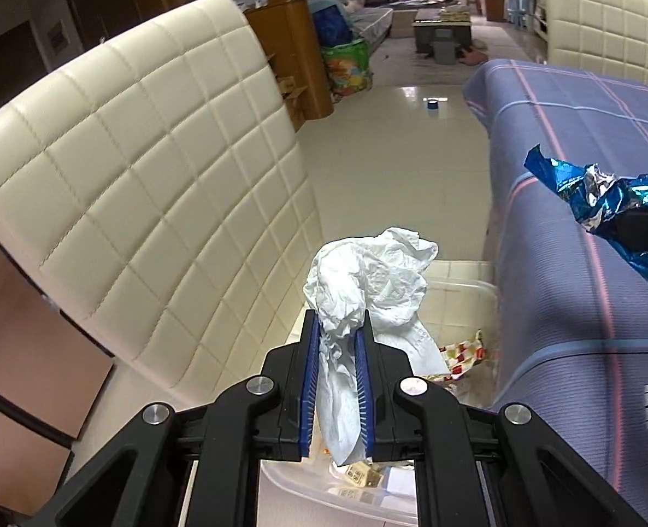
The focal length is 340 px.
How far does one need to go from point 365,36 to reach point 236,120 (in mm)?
3189

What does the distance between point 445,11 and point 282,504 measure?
148.01 inches

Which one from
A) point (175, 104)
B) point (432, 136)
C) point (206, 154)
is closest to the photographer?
point (175, 104)

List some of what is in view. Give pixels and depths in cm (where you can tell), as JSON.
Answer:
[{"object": "clear bin", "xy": [464, 315]}, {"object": "white tissue", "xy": [371, 285]}, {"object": "table", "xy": [612, 274], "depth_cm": 16.2}]

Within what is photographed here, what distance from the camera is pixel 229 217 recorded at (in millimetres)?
390

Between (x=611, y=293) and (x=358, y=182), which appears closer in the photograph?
(x=611, y=293)

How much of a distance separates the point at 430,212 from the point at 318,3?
197.6 cm

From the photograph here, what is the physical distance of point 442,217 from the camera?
1.31 meters

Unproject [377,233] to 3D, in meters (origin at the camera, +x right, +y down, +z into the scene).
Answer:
(0.211, -0.118, 1.327)

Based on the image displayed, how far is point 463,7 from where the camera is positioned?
2442 millimetres

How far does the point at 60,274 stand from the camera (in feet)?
0.67

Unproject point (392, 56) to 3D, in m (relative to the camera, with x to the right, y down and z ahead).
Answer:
(0.688, -2.121, 2.955)

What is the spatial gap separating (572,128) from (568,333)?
10.37 inches

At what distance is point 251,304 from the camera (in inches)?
17.56

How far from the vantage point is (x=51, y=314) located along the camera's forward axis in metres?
0.88

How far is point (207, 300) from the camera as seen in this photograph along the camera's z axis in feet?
1.20

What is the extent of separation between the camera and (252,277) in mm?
444

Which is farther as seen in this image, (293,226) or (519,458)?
(293,226)
